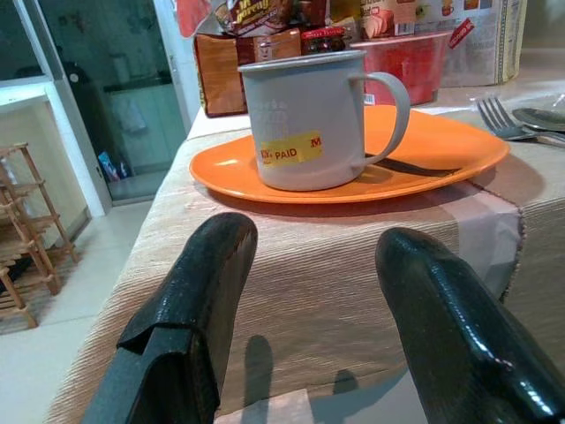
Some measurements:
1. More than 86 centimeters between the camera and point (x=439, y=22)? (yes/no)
No.
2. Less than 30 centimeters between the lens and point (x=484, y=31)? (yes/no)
No.
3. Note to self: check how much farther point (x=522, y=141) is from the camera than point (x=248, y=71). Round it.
Around 7 centimeters.
